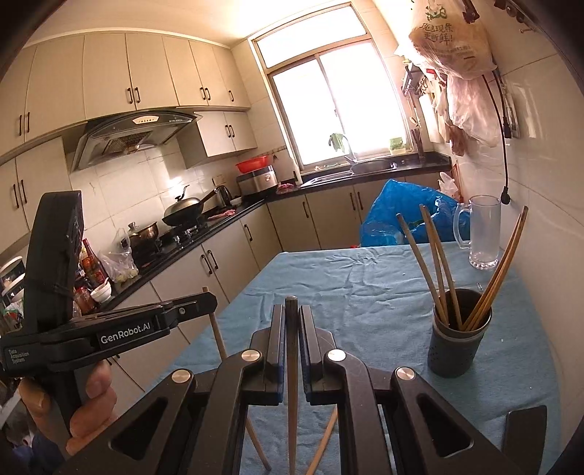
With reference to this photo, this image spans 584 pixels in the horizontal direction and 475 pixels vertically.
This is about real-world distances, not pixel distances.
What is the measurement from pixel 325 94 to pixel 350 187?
1.008 m

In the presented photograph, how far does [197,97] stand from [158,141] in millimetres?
440

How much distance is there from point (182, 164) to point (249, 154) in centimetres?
74.5

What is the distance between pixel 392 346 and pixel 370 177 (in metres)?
1.244

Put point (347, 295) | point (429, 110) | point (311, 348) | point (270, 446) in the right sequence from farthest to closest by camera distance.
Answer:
point (429, 110)
point (347, 295)
point (270, 446)
point (311, 348)

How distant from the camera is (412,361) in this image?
25.5 cm

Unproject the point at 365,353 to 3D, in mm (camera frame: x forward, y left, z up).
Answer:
(301, -118, -150)

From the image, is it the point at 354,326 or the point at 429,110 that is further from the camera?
the point at 429,110

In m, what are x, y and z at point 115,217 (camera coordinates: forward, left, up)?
(1.078, 1.061, 0.222)

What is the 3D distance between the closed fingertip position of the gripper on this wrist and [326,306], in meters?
0.321

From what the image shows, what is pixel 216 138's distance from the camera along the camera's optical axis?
1544mm

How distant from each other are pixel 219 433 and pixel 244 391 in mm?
22

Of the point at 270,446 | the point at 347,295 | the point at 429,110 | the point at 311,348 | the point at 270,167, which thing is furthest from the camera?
the point at 270,167

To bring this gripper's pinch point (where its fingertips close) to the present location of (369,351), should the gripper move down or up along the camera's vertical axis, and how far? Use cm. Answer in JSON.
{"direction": "down", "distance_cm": 11.2}

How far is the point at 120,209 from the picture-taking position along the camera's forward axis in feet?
3.634

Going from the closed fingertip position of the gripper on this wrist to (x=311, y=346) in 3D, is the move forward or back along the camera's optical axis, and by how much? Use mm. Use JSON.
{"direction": "back", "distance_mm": 44}

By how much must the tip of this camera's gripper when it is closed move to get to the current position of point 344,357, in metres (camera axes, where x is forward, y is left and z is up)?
(-0.054, -0.020, -0.002)

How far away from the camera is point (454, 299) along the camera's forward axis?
21.6cm

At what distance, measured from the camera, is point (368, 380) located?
0.062 meters

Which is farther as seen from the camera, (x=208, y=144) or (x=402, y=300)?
(x=208, y=144)

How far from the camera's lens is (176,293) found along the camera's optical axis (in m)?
0.991

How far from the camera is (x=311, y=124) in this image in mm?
1802

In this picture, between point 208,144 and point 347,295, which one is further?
point 208,144

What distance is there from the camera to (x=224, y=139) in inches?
63.93

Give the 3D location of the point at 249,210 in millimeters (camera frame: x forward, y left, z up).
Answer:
(1523, 261, 299)

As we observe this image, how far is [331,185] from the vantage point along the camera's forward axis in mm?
1434

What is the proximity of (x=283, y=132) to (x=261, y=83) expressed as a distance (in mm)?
561
